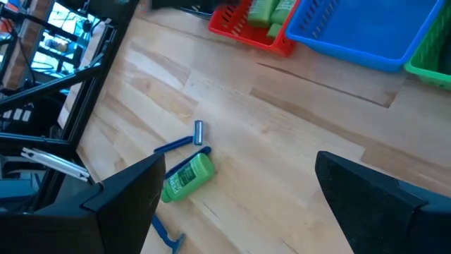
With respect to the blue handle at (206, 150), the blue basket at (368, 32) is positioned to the right in the frame.
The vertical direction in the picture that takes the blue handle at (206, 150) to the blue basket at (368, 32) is up.
